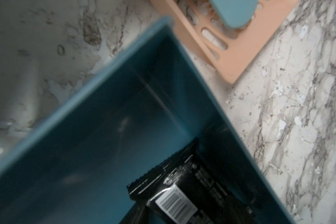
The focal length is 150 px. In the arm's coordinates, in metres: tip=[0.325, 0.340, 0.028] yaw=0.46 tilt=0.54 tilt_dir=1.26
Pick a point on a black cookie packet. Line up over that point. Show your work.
Black cookie packet: pixel (185, 197)
Going straight down, the gripper lands at: (175, 194)
Error right in the picture: about -0.001 m
Error up in the picture: about 0.009 m, after correcting for the viewing angle (in raw pixels, the point is below the landing spot)
Picture right, in the arm's axes = (cos(yaw), sin(yaw)) = (cos(0.46), sin(0.46)) = (0.896, 0.444)
Picture up, in the arm's axes = (-sin(yaw), cos(yaw)) = (-0.444, 0.896)
Move = error right * picture right + error up * picture up = -0.001 * (0.896, 0.444) + 0.009 * (-0.444, 0.896) = (-0.005, 0.008) m
Target = tip + move = (0.325, 0.340) + (-0.005, 0.008) = (0.320, 0.348) m
Length of the move = sqrt((-0.005)^2 + 0.008^2) = 0.009 m
Lined up before moving (within 0.02 m)? 0.009 < 0.02, so yes
